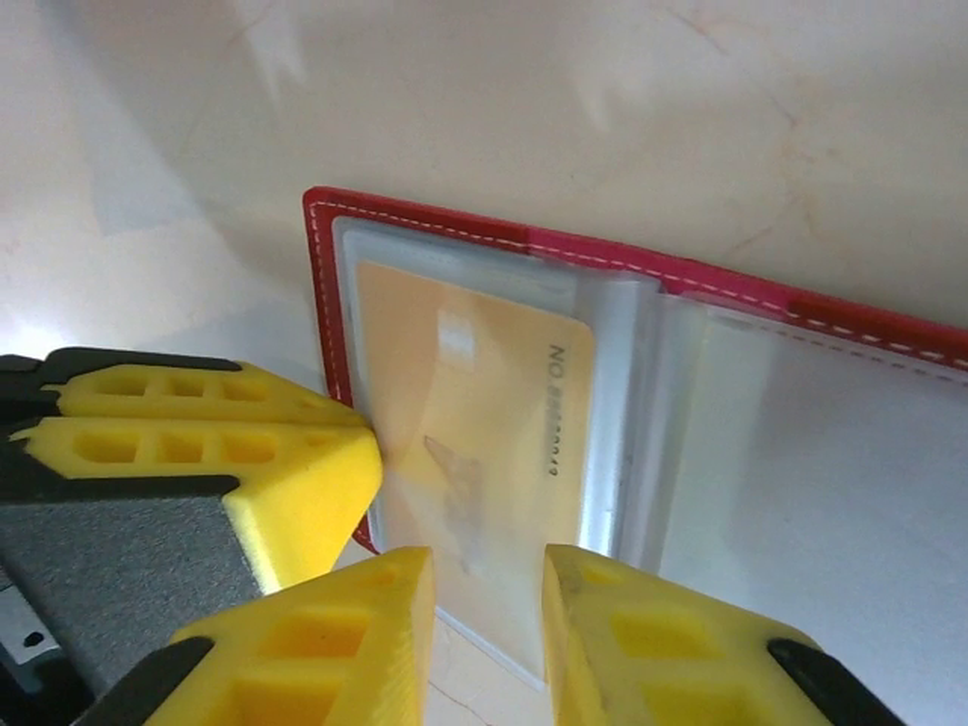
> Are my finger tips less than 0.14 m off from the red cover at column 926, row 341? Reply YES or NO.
YES
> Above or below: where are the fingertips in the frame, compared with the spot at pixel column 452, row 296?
below
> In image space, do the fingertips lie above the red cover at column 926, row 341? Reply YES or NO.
NO
